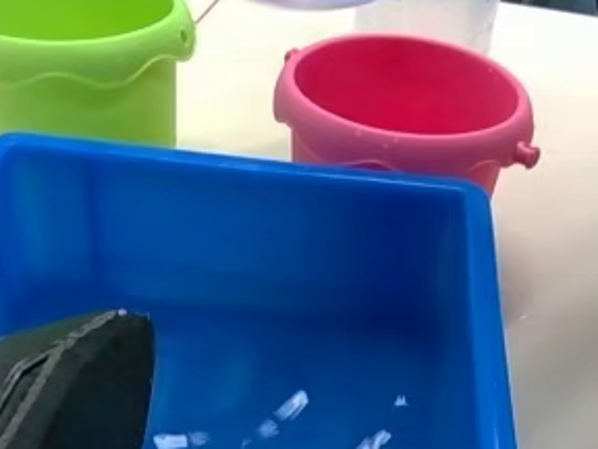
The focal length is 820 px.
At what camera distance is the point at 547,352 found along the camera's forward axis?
35.1 centimetres

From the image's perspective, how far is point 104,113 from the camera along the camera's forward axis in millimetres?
386

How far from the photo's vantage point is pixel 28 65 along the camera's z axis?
0.367m

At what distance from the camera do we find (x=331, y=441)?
0.286m

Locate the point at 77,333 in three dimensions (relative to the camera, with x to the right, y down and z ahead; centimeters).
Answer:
(-2.1, 1.1, 8.1)

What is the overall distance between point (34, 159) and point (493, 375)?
7.67 inches

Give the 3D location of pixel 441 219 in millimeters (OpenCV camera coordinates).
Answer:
(54, -2, 310)

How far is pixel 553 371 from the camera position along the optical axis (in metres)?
0.342

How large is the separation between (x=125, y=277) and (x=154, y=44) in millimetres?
109

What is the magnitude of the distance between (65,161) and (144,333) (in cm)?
24.1

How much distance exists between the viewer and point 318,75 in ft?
1.275

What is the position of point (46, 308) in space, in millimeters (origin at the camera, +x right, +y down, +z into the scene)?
(-102, 34, 342)

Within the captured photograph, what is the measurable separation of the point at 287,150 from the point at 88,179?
0.543ft

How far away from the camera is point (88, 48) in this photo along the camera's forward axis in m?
0.367

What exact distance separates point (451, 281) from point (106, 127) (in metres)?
0.185

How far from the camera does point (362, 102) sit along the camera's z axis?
40.3 cm

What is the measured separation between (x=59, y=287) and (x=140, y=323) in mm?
263

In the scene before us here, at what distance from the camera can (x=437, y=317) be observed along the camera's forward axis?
1.058 feet
